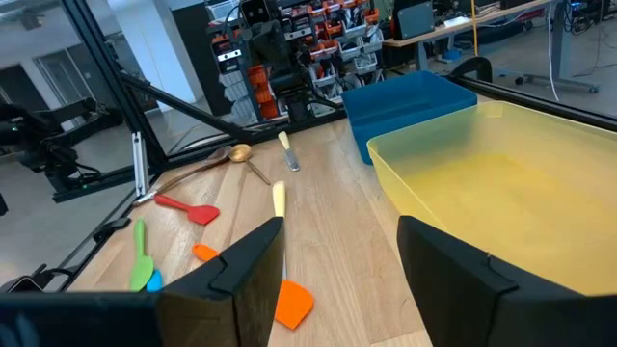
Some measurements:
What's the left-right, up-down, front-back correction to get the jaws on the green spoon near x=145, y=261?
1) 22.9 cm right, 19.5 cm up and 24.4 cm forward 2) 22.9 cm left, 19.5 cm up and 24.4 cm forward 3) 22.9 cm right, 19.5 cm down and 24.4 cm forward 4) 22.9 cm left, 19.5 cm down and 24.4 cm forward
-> 4
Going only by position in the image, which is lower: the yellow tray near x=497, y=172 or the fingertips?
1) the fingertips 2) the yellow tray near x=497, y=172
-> 1
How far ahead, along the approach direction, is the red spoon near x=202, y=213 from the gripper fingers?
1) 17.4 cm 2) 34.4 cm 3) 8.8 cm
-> 2
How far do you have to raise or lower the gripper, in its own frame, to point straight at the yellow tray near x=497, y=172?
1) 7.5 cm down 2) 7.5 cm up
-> 1
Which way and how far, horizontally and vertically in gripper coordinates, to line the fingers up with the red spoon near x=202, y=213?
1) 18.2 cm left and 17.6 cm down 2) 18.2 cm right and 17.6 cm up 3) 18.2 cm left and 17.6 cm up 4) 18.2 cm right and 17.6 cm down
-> 1
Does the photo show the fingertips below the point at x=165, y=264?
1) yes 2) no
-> 2
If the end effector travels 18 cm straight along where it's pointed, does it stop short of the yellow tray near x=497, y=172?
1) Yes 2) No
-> 1
